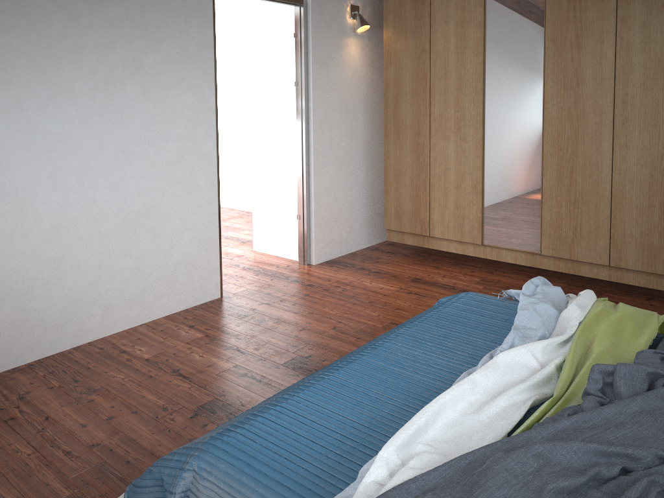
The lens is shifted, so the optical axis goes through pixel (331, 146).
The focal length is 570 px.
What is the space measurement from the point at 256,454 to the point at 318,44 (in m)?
3.29

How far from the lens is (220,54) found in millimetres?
6915

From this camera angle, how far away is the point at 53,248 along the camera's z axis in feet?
9.62

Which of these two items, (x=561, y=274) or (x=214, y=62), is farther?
(x=561, y=274)

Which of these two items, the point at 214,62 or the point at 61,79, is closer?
the point at 61,79

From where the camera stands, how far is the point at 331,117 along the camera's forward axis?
4.60 m

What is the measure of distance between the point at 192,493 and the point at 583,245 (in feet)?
9.82

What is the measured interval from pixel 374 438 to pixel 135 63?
7.90 feet

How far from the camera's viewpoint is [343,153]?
4733mm

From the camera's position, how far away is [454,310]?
270 centimetres

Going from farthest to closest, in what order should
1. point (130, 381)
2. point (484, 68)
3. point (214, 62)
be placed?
point (484, 68)
point (214, 62)
point (130, 381)

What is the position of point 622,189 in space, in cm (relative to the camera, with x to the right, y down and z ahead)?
(183, 27, 356)

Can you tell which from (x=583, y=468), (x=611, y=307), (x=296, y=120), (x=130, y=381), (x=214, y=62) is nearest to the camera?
(x=583, y=468)

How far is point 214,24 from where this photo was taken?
12.2 feet

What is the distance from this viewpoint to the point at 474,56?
4.14 meters

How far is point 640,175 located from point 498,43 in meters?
1.28

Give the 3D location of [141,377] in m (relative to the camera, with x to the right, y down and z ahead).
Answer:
(-0.91, 1.10, 2.70)

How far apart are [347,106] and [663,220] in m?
2.43

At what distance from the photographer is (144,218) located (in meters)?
3.33

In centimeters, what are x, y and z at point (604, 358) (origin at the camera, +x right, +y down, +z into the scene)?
(98, 76, 203)

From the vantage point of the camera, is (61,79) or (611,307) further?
(61,79)

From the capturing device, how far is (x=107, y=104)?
10.3ft

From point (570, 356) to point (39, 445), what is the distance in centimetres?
201
